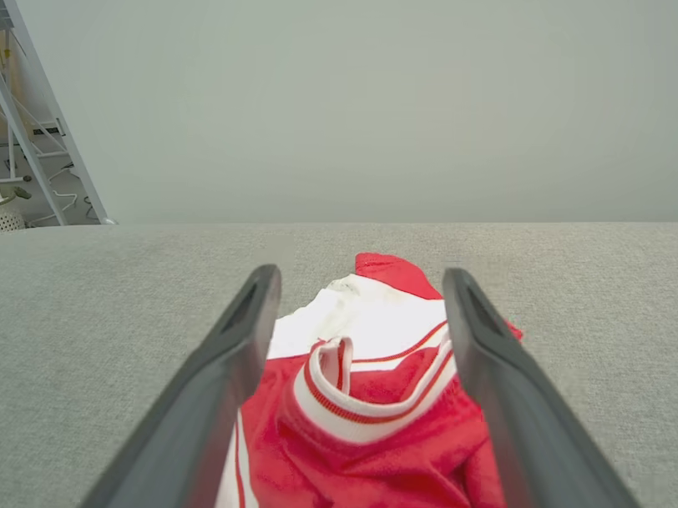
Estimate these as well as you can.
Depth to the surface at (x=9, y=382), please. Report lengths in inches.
Approximately 11.3 in.

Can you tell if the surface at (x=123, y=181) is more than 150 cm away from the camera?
No.

